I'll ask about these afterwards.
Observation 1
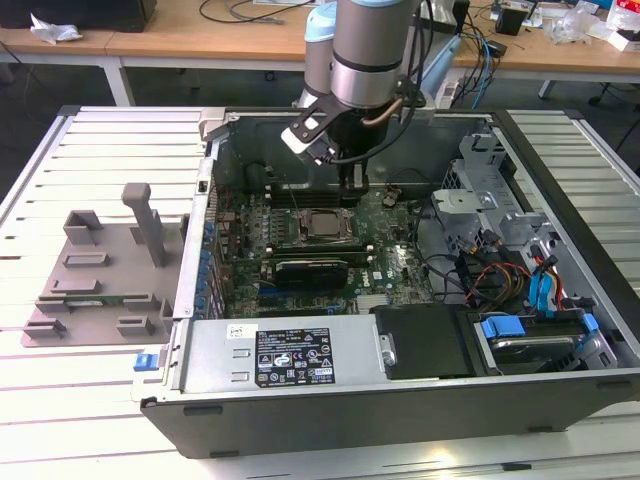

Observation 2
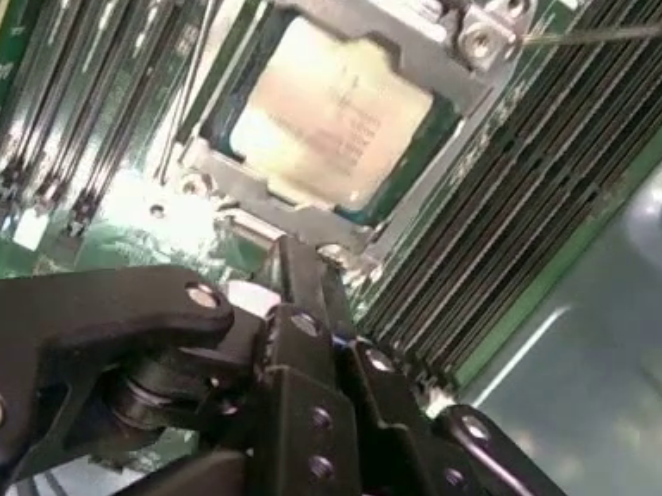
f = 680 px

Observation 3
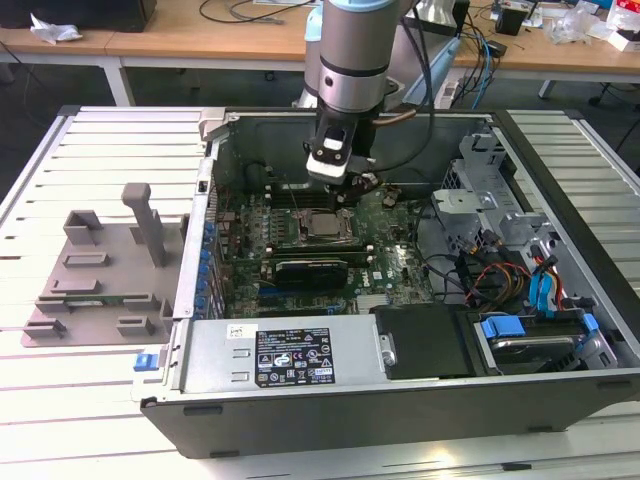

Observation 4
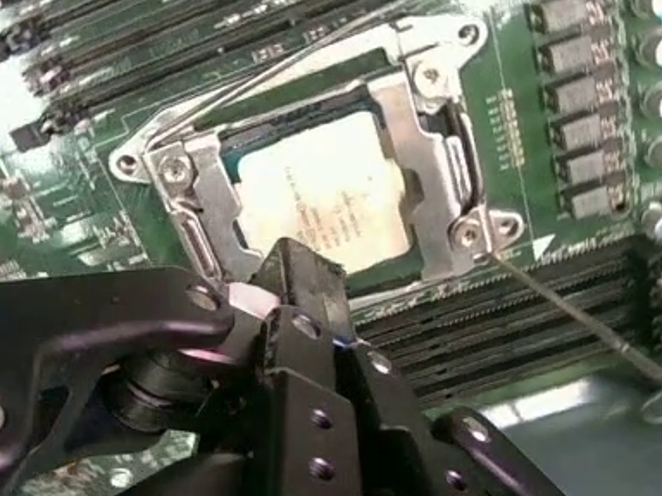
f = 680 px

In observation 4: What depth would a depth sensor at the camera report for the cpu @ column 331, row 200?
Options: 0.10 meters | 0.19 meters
0.19 meters
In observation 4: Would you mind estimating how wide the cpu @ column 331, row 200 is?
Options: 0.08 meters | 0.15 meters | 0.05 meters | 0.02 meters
0.05 meters
